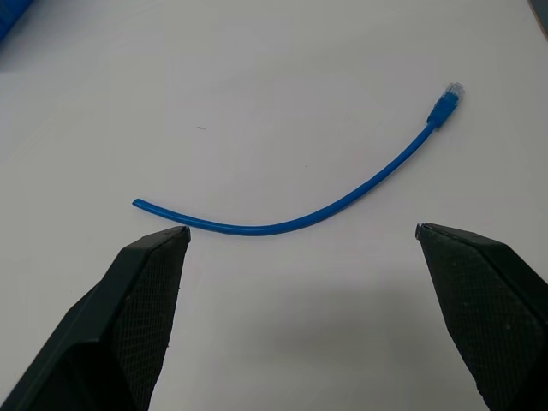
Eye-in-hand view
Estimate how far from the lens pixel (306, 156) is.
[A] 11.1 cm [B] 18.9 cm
[B] 18.9 cm

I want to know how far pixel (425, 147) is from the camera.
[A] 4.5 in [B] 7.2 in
[B] 7.2 in

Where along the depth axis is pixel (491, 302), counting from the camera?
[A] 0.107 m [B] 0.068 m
[B] 0.068 m

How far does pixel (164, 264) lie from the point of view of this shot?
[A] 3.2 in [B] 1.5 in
[A] 3.2 in

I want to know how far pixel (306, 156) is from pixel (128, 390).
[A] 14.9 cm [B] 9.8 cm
[A] 14.9 cm

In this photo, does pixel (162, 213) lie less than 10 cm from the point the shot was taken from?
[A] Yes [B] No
[B] No

